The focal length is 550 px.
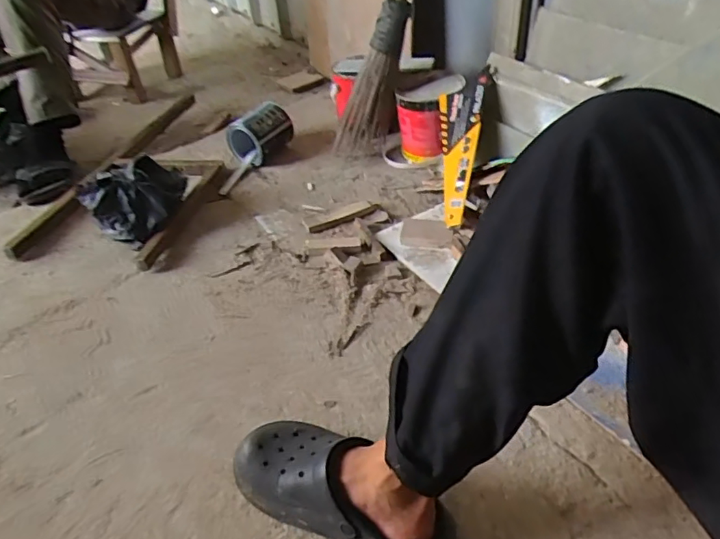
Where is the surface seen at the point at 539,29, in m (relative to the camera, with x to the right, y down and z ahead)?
(0.347, -0.465, 1.057)

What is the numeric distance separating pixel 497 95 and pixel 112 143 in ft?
3.56

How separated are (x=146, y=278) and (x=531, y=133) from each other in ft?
2.54

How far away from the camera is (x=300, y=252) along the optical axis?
1048mm

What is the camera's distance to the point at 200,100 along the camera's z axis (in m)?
1.66

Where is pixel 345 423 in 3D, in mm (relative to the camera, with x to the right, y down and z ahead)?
(-20, 214, 760)

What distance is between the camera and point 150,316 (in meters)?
0.95

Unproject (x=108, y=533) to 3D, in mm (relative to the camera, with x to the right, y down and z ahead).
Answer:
(-309, 325, 673)

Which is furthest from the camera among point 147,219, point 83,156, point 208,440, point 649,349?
point 83,156

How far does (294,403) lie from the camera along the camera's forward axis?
0.79 m

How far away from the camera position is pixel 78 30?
5.152 ft

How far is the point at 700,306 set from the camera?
33.7 centimetres

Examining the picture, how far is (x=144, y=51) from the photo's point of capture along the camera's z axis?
200.8 centimetres

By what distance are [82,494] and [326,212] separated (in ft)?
2.16

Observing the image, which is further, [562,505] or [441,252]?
[441,252]

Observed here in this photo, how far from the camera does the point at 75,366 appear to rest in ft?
2.90

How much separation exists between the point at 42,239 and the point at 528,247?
1.08 meters

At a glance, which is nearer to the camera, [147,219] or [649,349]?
[649,349]

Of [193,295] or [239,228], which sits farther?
[239,228]

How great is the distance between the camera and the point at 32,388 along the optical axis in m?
0.85

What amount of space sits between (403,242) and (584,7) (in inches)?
20.97

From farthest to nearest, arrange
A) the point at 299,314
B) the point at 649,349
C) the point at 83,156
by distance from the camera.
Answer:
the point at 83,156
the point at 299,314
the point at 649,349

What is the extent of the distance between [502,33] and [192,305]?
857 mm
